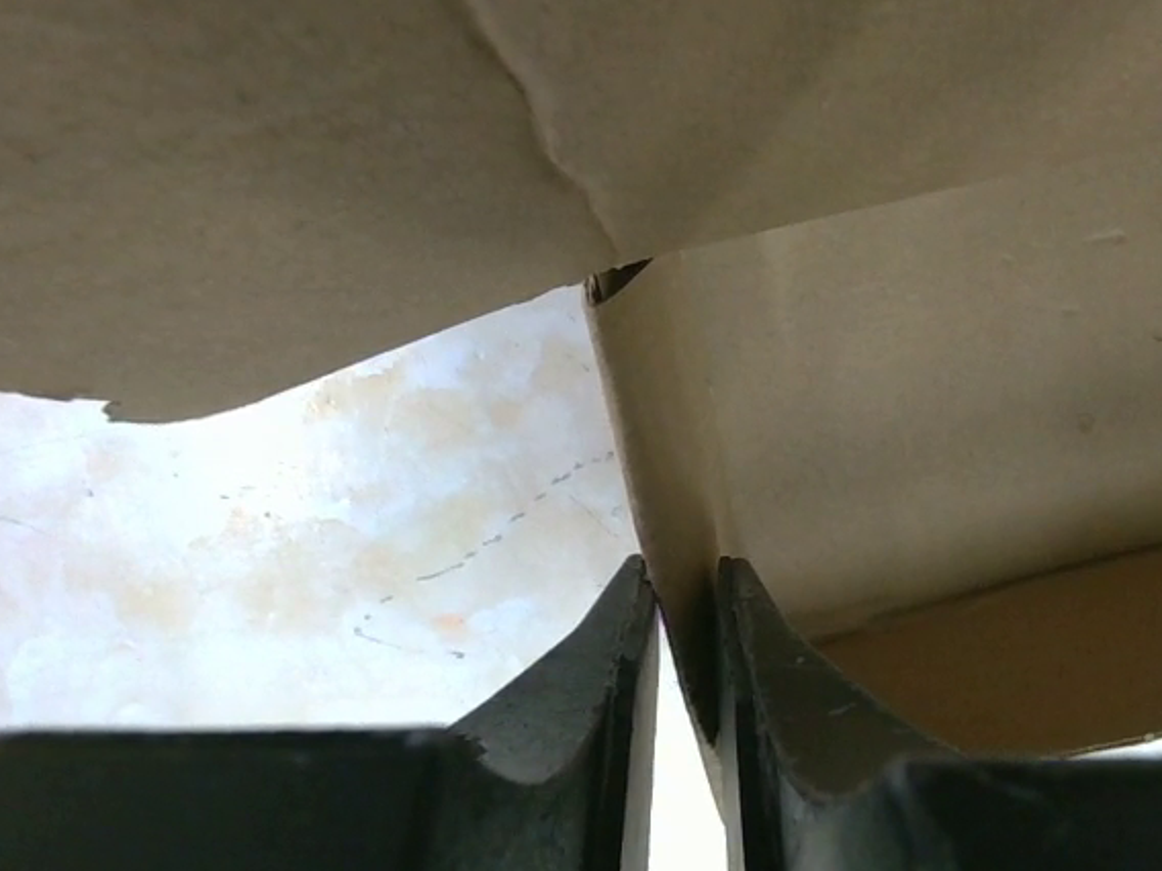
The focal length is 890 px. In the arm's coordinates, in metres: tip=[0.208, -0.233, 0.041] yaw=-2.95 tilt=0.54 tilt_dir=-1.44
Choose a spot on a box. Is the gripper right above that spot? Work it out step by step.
Box: at (1077, 307)
Where the gripper would land: (680, 513)
Error right in the image ≈ 0.073 m
Error up in the image ≈ 0.042 m
Image right, in the arm's axes = (cos(yaw), sin(yaw)) = (cos(-2.95), sin(-2.95)) = (-0.982, -0.190)
Image up, in the arm's axes = (-sin(yaw), cos(yaw)) = (0.190, -0.982)
Move = error right * image right + error up * image up = 0.073 * (-0.982, -0.190) + 0.042 * (0.190, -0.982) = (-0.064, -0.055) m
New position = tip + move = (0.208, -0.233) + (-0.064, -0.055) = (0.144, -0.288) m
Length of the move = sqrt((-0.064)^2 + (-0.055)^2) = 0.084 m
Lined up (within 0.02 m)? 0.084 >= 0.02, so no
